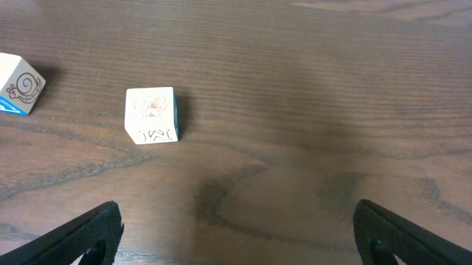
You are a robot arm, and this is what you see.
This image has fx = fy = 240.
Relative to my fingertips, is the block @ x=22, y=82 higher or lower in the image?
Higher.
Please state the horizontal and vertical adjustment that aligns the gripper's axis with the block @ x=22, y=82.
0.143 m left / 0.035 m up.
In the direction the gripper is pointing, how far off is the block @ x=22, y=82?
0.086 m.
